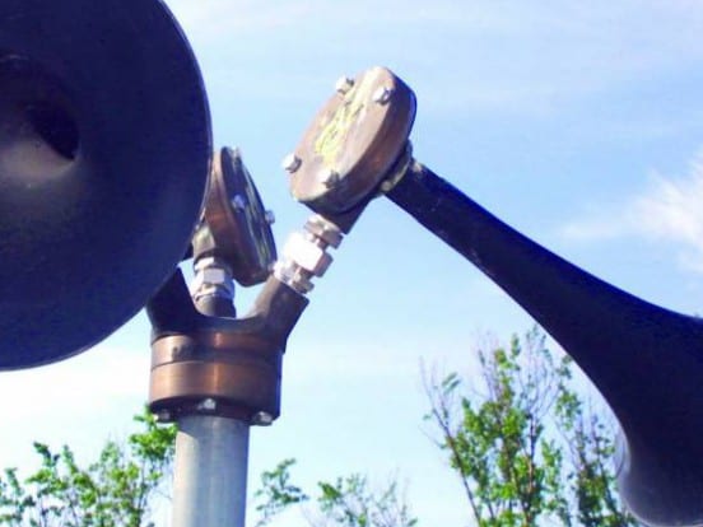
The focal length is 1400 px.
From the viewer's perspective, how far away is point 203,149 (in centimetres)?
317

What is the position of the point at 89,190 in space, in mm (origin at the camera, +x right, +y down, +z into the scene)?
(-638, -178, 3400)

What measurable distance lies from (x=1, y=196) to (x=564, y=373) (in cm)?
1733

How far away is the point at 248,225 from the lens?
3.98 m

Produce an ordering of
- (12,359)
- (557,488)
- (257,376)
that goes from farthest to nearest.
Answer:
(557,488)
(257,376)
(12,359)

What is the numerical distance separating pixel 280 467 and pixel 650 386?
17887 mm

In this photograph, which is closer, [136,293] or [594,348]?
[136,293]

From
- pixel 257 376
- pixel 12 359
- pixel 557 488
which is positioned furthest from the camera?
pixel 557 488

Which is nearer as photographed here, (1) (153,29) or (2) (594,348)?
(1) (153,29)

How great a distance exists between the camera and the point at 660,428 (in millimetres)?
4062

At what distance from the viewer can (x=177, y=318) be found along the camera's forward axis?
12.2 ft

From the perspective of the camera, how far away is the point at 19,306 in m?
3.19

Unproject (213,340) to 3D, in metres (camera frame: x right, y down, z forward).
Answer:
(-0.36, 0.20, 3.68)

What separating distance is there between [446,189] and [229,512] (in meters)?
1.02

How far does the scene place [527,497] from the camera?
19634mm

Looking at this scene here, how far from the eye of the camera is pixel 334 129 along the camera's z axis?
12.8 feet

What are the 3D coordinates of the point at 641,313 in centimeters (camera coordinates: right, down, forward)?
(81, 14, 395)

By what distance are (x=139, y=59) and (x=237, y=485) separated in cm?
113

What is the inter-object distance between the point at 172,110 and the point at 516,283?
43.8 inches

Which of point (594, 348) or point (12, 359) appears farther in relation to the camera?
point (594, 348)

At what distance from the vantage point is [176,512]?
3578mm

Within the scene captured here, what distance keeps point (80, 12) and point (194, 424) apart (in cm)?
111

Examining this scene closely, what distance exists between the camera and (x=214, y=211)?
391 centimetres
